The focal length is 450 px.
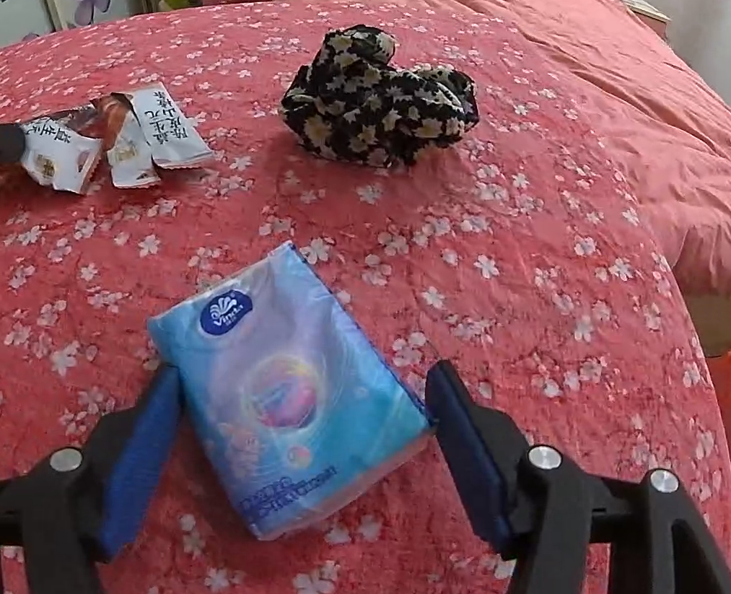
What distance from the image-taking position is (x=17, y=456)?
10.2cm

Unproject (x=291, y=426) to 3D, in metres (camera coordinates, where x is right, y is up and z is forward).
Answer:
(-0.017, -0.032, 0.104)

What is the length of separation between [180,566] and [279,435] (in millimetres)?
47

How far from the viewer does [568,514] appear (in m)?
0.064

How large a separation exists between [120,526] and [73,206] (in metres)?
0.160

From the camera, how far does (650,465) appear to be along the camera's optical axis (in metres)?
0.118

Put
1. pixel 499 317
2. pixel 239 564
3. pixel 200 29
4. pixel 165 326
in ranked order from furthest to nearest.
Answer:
pixel 200 29, pixel 499 317, pixel 165 326, pixel 239 564

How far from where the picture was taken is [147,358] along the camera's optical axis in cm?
12.9

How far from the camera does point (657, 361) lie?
0.462 feet

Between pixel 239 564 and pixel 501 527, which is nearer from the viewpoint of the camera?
pixel 501 527

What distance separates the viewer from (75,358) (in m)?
0.125

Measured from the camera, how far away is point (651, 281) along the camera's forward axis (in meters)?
0.164

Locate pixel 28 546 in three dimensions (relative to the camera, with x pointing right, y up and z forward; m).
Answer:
(-0.049, -0.040, 0.045)

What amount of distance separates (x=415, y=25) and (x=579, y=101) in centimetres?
63.3

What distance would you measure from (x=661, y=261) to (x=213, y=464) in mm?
196

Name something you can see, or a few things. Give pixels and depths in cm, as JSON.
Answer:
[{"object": "tissue pack", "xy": [292, 392], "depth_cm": 10.9}]

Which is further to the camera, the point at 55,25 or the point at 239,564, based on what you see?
the point at 55,25

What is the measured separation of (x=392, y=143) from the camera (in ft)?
0.542
